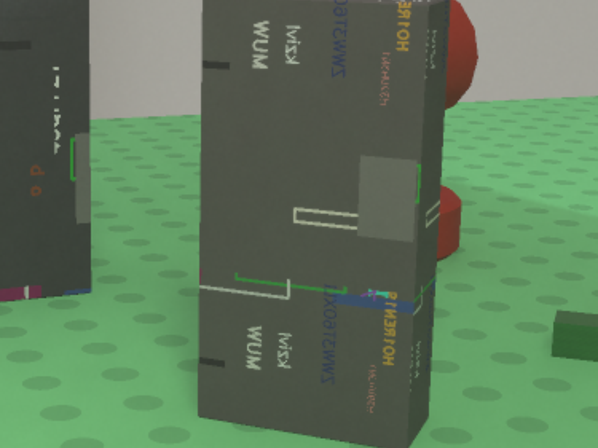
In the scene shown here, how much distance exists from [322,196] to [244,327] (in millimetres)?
66

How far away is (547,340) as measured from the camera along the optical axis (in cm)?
66.9

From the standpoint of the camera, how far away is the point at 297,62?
0.507 m

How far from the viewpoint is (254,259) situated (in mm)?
532

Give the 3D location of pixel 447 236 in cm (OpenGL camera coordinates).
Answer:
(8.8, -0.8, -79.9)

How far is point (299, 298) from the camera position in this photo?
0.530 meters

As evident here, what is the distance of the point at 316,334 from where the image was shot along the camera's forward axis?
53.1cm

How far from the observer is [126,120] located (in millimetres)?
1251

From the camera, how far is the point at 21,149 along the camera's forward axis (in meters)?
0.683

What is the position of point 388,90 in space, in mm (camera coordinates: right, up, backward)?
(33, 50, -499)

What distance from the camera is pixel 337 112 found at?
1.663 feet

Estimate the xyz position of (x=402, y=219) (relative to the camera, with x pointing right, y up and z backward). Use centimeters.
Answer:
(3.9, 0.2, -50.8)

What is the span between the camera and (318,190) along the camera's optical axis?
0.517 metres
